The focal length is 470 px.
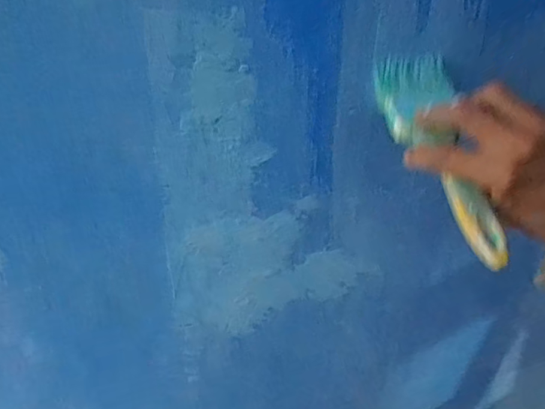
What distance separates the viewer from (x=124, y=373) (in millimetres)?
538

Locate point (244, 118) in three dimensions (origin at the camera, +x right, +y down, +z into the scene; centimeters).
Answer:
(-2.5, -7.6, 41.4)

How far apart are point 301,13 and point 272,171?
143mm

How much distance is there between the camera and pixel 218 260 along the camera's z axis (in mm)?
485

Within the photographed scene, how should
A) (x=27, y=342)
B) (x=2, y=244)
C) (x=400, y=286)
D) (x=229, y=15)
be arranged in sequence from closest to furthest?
(x=229, y=15)
(x=2, y=244)
(x=27, y=342)
(x=400, y=286)

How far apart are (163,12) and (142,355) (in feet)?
1.217

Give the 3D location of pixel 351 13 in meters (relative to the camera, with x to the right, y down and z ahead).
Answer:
(0.065, -0.157, 0.384)

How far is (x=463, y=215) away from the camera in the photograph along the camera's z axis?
329mm

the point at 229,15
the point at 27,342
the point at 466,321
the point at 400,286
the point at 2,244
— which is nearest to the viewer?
the point at 229,15

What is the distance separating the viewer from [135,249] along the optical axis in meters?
0.457

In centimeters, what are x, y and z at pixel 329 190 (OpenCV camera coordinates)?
(5.7, -1.4, 46.8)

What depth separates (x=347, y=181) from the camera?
46.5 cm

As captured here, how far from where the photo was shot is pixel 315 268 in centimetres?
51.5

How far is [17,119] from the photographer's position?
1.255ft

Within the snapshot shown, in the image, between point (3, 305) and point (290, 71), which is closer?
point (290, 71)

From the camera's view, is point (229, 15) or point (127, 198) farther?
point (127, 198)

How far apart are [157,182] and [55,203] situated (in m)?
0.093

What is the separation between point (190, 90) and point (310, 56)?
0.105 m

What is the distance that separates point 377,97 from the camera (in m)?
0.417

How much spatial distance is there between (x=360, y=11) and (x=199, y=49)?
0.135 meters

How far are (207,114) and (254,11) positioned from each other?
9.3 cm

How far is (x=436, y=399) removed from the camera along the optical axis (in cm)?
69.5
